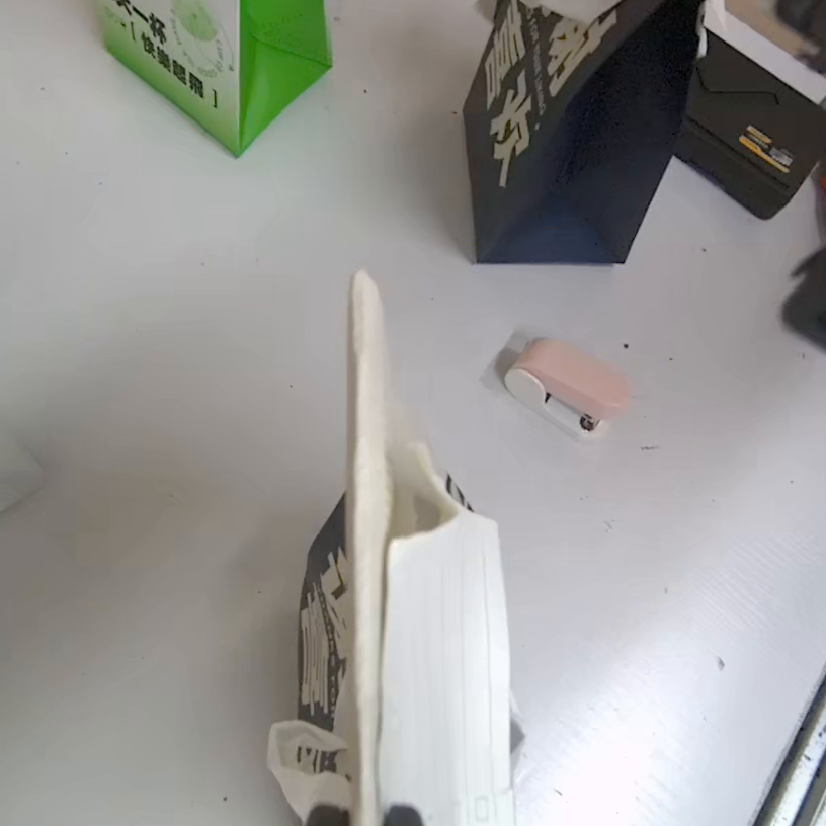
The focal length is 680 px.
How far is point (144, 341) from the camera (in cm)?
39.2
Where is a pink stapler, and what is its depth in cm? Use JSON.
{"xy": [561, 382], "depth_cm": 39.1}
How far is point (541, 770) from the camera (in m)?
0.337
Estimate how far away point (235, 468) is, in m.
0.373
